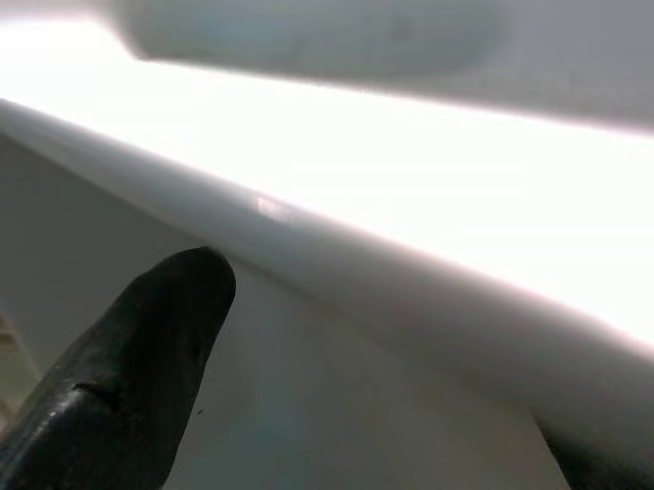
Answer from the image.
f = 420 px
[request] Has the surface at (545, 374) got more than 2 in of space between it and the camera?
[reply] Yes.
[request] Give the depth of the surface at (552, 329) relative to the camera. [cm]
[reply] 11
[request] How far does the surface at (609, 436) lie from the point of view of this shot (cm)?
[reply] 11
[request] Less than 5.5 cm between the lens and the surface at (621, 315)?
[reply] No.
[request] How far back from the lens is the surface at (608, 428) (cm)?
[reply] 11
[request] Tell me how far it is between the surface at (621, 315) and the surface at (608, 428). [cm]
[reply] 4
